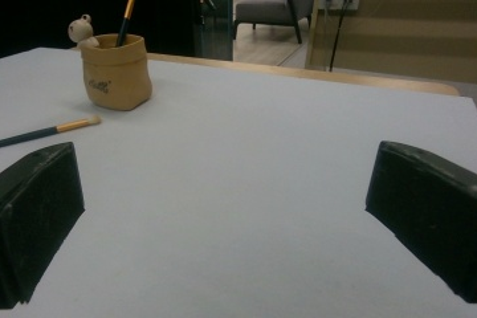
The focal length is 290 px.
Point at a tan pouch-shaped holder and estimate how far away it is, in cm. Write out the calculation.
Pixel: (117, 81)
Opposite edges: (84, 75), (146, 68)
Apparent size = √((146 − 84)² + (75 − 68)²) = 62 px
Actual size ≈ 7.6 cm
Distance = focal length × actual size ÷ apparent size = 290 × 7.6 ÷ 62 = 35.5 cm
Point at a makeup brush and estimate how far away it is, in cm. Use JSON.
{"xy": [43, 133], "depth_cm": 31.7}
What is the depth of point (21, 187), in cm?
6.3
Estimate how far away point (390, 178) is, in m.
0.071
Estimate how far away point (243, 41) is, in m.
3.335
